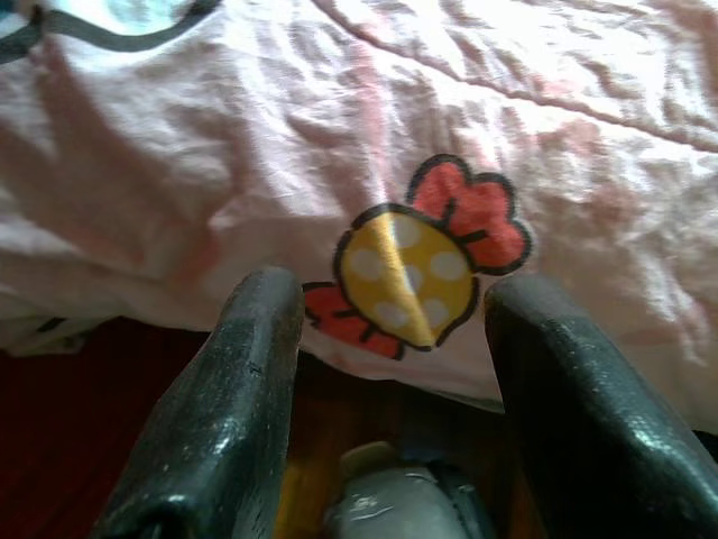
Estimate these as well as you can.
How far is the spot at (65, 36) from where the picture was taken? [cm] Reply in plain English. The camera is separated from the spot at (65, 36) by 19.8 cm.
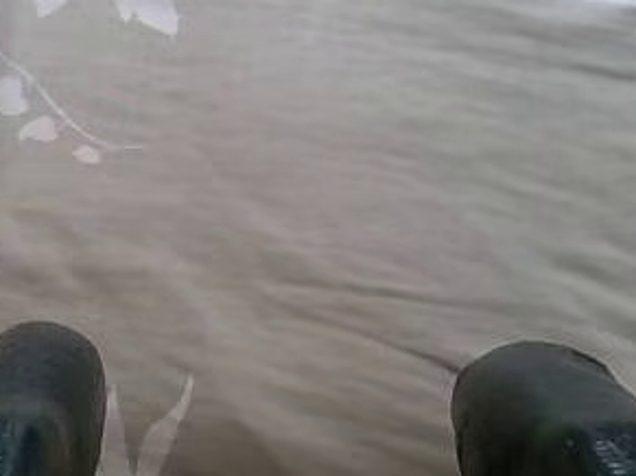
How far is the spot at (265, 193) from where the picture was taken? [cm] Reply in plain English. The camera is separated from the spot at (265, 193) by 36.0 cm.
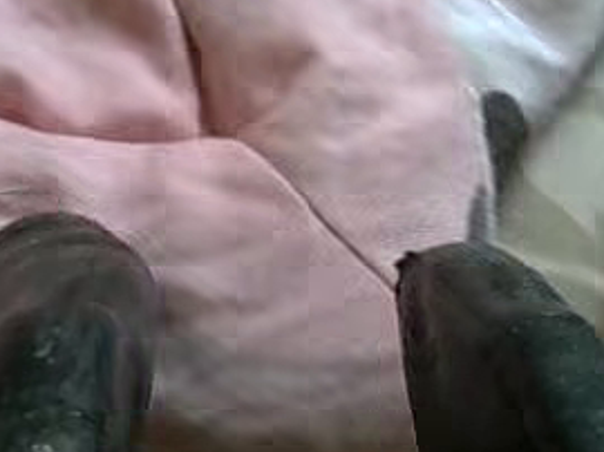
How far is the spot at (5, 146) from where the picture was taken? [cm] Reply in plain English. The camera is separated from the spot at (5, 146) by 12.6 cm.
